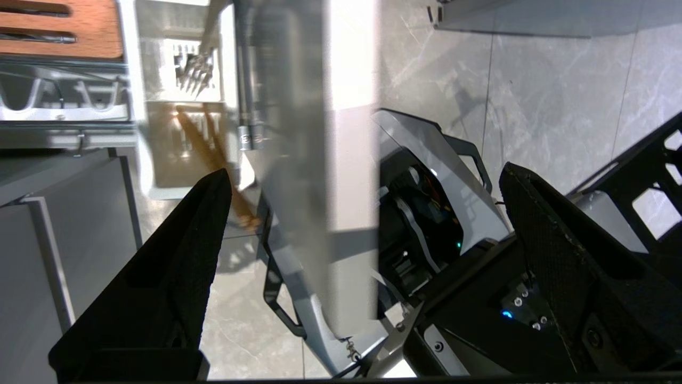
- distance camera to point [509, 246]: 0.41m
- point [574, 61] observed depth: 1.12m
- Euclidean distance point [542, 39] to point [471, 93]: 0.30m
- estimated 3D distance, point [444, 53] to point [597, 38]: 0.59m
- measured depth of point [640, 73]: 1.22m
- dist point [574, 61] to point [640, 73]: 0.32m
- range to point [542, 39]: 1.07m
